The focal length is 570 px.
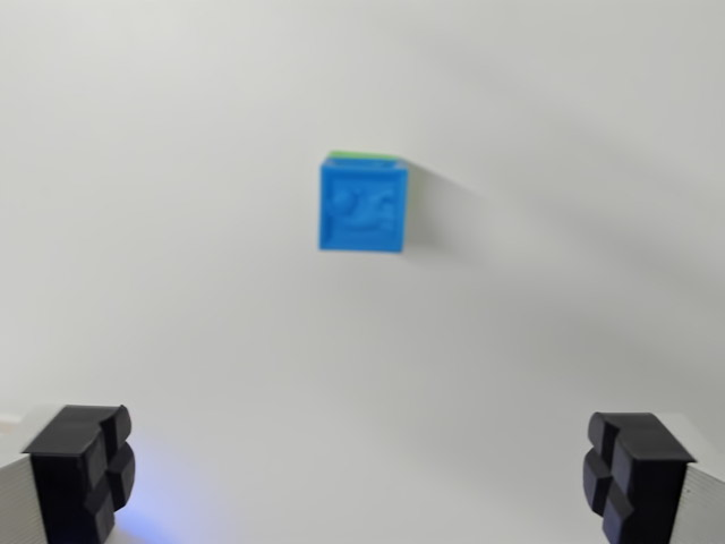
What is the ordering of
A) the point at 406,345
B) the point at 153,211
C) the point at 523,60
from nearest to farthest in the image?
1. the point at 523,60
2. the point at 153,211
3. the point at 406,345

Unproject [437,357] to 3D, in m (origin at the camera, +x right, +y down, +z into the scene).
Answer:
(0.057, 0.072, 0.494)

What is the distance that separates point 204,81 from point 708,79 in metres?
0.378

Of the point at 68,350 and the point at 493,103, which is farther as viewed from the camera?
the point at 68,350

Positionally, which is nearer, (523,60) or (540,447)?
(523,60)

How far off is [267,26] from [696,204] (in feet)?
1.176

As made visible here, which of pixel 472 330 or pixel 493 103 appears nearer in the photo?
pixel 493 103

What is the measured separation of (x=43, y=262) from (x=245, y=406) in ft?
0.667

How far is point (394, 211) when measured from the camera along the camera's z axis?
0.358 meters

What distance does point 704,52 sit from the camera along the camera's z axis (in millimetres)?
428

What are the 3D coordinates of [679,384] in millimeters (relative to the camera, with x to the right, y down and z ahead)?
(267, 96, 501)

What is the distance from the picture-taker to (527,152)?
0.448 meters

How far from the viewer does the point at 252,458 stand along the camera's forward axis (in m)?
0.520

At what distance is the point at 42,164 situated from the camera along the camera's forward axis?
45.0 cm

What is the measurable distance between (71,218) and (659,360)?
501mm

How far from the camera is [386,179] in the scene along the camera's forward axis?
13.93 inches

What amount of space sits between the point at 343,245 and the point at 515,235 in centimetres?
17.0

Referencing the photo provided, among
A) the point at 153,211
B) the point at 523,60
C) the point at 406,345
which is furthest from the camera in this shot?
the point at 406,345

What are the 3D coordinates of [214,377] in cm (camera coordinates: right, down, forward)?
(-13.6, 9.0, 49.8)

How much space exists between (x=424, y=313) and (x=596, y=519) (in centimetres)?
26.1

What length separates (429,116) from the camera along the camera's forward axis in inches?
17.34

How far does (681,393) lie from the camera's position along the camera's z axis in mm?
504

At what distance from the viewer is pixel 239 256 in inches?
18.48
